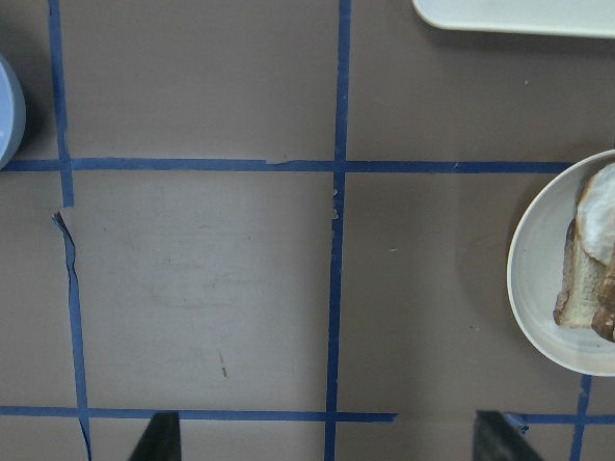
Question: What's the along-axis gap between the gripper tips and the plate located at <535, 264>, in centimeters? Roughly is fine.
Answer: 27 cm.

Question: Shift the hand to face the plate located at <535, 264>: how much over and up or down, in centimeters? Roughly is fine.
Answer: Right by 21 cm / up by 2 cm.

